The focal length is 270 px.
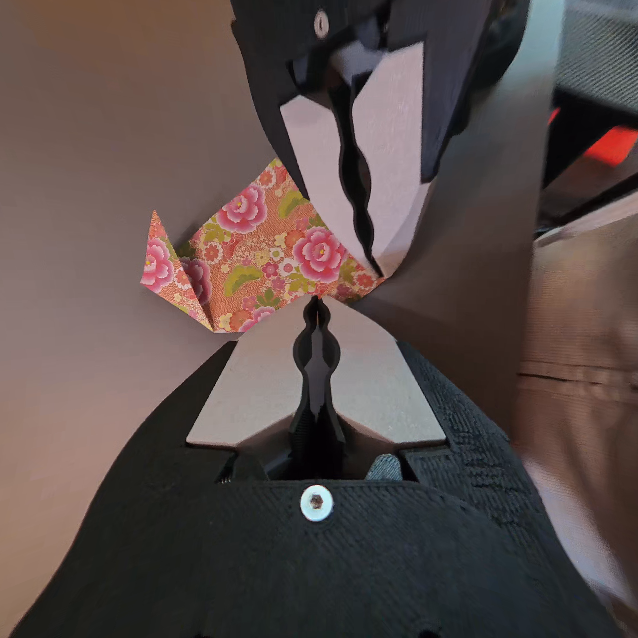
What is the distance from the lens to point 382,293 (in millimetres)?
157

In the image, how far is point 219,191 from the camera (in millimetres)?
165

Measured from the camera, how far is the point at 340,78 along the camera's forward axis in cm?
11.3

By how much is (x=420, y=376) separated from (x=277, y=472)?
0.294ft

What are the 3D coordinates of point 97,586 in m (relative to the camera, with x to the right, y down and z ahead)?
(-0.033, 0.040, 0.040)

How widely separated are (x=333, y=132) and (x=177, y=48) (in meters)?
0.16

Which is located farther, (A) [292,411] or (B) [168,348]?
(B) [168,348]

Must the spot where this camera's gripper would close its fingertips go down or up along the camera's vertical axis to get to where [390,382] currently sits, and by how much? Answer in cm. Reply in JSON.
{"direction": "down", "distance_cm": 2.9}

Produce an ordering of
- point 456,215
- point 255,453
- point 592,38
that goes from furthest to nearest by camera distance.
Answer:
point 592,38, point 456,215, point 255,453

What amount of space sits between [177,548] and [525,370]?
0.17 m

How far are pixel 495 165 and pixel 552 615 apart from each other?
211mm

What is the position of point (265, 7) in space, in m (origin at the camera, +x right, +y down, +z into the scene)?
(-0.019, -0.110, 0.094)

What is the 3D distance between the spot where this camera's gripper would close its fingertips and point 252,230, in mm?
61

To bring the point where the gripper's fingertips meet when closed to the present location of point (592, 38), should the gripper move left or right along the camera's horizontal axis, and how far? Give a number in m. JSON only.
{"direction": "right", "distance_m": 0.238}

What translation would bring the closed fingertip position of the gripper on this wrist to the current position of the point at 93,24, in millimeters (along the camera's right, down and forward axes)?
(-152, -190, 38)

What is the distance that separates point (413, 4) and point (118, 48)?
8.32 inches

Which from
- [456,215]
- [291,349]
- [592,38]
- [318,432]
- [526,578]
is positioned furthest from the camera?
[592,38]

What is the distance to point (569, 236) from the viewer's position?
0.16 m

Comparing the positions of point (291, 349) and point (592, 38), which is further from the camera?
point (592, 38)

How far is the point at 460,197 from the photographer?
168mm

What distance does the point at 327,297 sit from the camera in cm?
12.1

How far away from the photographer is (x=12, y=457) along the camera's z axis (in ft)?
0.45

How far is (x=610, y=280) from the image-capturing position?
0.13m

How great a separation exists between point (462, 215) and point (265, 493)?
0.18m

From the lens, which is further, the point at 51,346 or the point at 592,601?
the point at 51,346

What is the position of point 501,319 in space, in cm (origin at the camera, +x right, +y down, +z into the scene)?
(10.6, 0.0, 15.6)

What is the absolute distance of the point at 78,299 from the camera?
0.15 m
